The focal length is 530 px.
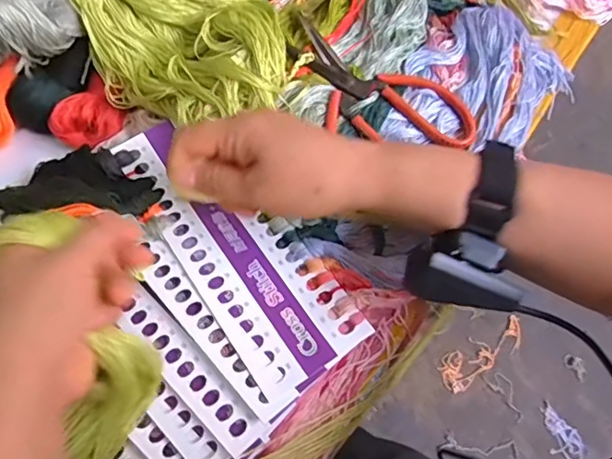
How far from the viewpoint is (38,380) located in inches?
10.52

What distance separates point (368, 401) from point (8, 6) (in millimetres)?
415

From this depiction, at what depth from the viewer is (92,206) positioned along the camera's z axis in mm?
403

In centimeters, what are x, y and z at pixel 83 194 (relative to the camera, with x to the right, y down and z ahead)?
(-16.9, -2.6, 41.1)

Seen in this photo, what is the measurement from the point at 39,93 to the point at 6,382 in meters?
0.318

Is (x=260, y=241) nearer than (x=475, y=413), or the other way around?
(x=260, y=241)

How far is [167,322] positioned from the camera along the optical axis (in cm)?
37.5

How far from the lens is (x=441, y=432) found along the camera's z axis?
0.989 m

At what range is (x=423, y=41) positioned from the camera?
484mm

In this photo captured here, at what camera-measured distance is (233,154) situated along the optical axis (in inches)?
13.09

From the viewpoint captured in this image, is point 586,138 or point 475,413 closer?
point 475,413

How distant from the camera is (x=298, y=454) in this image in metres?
0.367

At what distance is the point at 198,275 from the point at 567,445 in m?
0.915

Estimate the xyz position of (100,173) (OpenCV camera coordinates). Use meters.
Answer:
(-0.160, -0.044, 0.423)

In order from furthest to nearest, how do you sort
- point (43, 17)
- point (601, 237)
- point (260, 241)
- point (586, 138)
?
point (586, 138) > point (43, 17) > point (260, 241) > point (601, 237)

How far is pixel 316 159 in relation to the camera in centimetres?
31.5

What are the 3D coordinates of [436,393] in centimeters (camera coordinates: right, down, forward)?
(25.6, 32.1, 102.2)

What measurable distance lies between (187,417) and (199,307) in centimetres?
7.3

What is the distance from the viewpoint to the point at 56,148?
499 mm

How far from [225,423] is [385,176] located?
0.185 metres

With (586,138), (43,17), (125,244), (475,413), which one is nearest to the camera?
(125,244)

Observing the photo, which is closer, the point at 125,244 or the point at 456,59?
the point at 125,244

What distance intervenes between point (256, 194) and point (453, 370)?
851 millimetres
